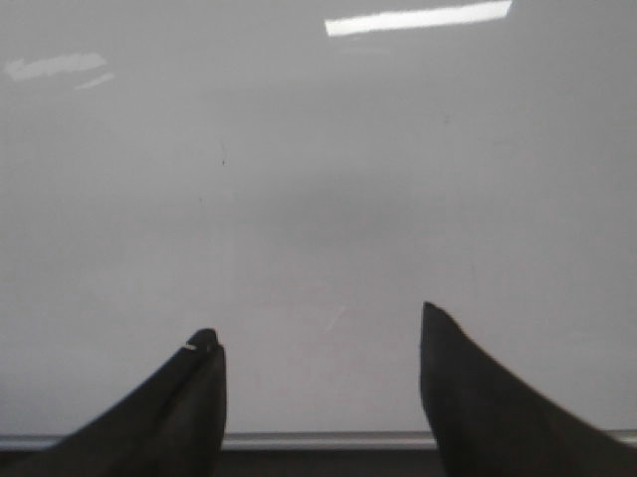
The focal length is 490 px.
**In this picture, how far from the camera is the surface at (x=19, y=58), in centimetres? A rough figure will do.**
35 centimetres

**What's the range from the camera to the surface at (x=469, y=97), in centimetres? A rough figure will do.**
33 centimetres

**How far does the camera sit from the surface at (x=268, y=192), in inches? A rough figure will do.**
14 inches

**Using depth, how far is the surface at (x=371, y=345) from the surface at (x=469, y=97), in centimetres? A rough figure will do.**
20 centimetres

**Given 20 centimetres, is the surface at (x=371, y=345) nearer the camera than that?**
No

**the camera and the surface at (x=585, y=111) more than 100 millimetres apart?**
Yes

